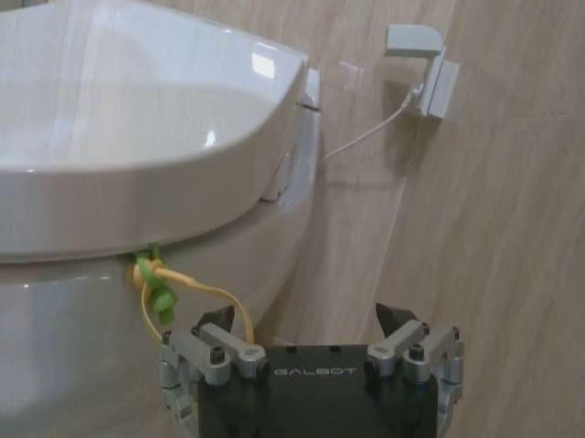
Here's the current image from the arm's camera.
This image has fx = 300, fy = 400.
Query: What depth would a depth sensor at the camera report for the spot at pixel (x=406, y=88)?
Result: 0.699 metres
Query: Let me know the depth of the spot at pixel (x=335, y=222).
Result: 0.737 metres
Query: Compute the depth difference, the spot at pixel (x=342, y=221) minus the spot at pixel (x=194, y=42).
Result: 0.347 metres
Query: Distance of the spot at pixel (x=524, y=266) from camera < 0.1 metres?
Result: no
Query: the depth at the spot at pixel (x=315, y=283)?
Result: 0.757 metres
Query: Need depth of the spot at pixel (x=161, y=301) from the camera.
Result: 0.209 metres
